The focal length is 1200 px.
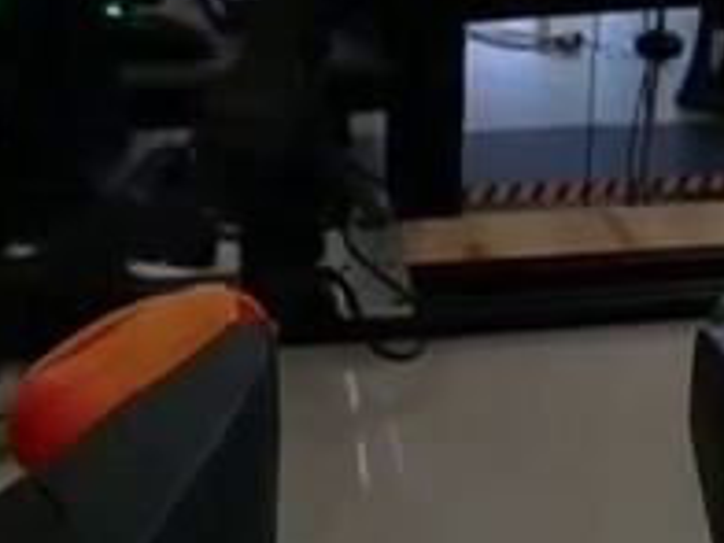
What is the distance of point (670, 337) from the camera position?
76.9cm

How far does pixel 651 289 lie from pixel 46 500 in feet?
2.53

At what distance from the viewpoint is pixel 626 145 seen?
321.4 cm

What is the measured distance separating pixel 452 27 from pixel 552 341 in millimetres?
439

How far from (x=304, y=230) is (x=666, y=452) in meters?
0.25

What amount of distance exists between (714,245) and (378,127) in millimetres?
379

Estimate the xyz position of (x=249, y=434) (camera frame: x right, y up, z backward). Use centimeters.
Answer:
(-0.8, -1.2, -8.9)

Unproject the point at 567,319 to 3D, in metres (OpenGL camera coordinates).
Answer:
(0.134, -0.030, -0.788)

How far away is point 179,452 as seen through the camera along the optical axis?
0.08 m

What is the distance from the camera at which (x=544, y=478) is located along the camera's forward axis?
2.117 feet

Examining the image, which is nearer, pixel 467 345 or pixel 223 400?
pixel 223 400

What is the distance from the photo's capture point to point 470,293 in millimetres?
813

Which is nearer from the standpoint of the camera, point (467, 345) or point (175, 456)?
point (175, 456)

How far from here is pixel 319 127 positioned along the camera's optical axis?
28.14 inches

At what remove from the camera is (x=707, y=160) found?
312.7cm

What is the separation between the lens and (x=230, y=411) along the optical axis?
0.09m

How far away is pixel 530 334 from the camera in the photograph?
2.548ft

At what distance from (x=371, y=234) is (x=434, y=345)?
0.12m

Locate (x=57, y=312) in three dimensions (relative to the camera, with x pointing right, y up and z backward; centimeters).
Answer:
(-14.4, -1.9, -57.7)
